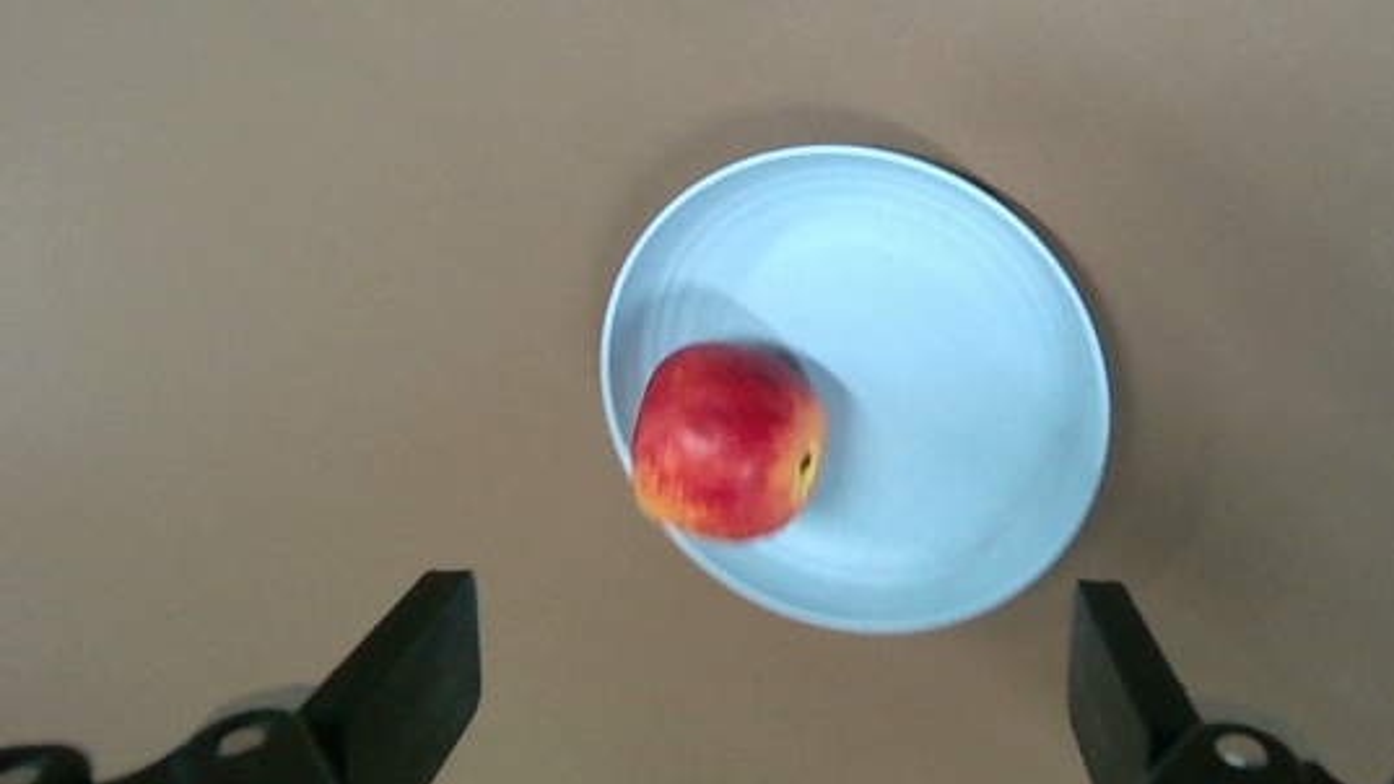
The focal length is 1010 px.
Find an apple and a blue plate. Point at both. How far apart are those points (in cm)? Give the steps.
Apple: pixel (730, 429), depth ≈ 35.1 cm
Blue plate: pixel (938, 325), depth ≈ 38.5 cm
Gap across the image ≈ 8.3 cm
Depth gap = 38.5 - 35.1 = 3.4 cm
Distance = √(gap across the image² + depth gap²) = √(8.3² + 3.4²) = 9.0 cm
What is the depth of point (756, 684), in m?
0.464
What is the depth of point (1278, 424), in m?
0.370
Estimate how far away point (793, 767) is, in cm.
47.2
